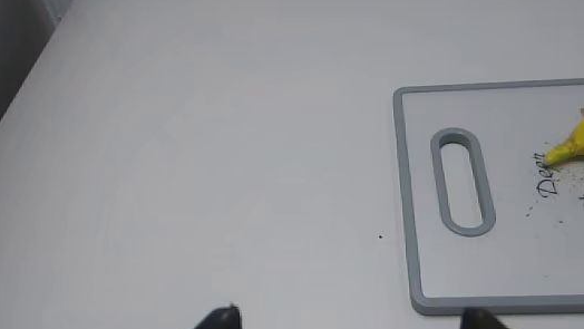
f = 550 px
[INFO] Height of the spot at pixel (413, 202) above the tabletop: 0cm
